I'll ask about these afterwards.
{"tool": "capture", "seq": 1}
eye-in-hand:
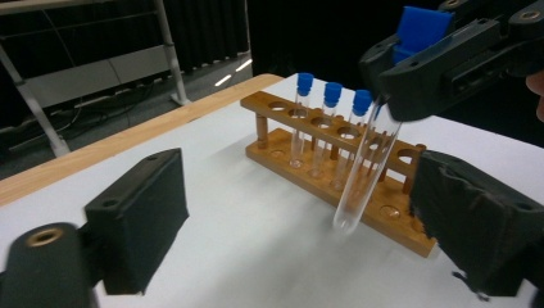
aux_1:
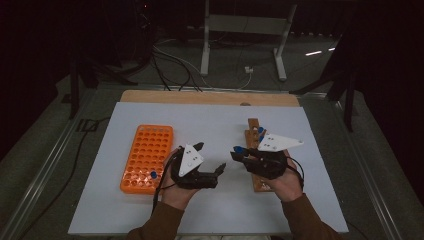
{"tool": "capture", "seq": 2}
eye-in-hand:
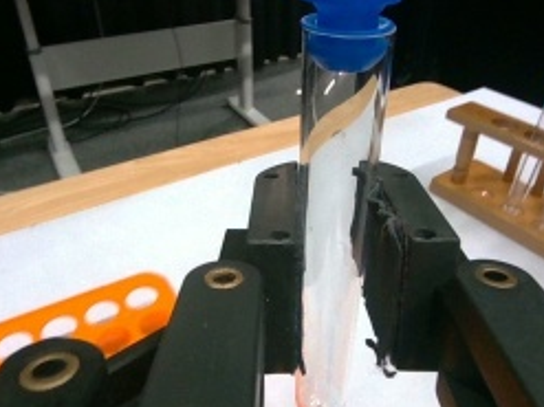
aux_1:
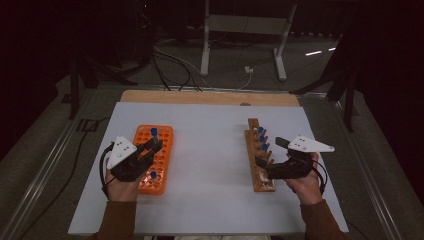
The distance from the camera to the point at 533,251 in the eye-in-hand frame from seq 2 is 380 mm.
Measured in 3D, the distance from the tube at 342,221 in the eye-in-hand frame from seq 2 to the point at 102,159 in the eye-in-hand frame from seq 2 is 1762 mm.
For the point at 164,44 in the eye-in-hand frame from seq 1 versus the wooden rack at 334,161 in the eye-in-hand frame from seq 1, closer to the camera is the wooden rack at 334,161 in the eye-in-hand frame from seq 1.
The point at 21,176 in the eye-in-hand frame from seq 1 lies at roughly 398 mm from the camera.
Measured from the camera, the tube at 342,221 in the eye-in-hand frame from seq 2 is 80 mm away.
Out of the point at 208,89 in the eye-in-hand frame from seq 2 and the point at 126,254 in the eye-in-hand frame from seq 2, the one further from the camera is the point at 208,89 in the eye-in-hand frame from seq 2.
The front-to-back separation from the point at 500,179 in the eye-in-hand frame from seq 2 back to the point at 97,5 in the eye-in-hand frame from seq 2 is 1394 mm.
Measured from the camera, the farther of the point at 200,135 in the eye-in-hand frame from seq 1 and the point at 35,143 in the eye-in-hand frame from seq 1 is the point at 35,143 in the eye-in-hand frame from seq 1.
